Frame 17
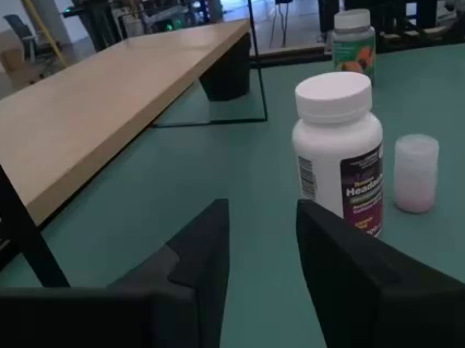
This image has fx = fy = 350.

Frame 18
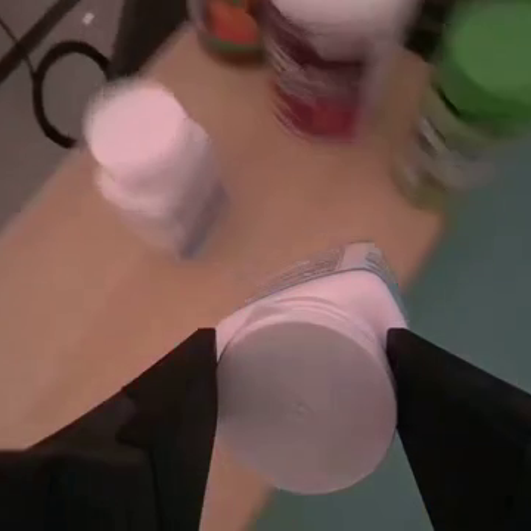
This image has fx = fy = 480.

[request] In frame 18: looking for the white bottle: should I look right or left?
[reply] Left
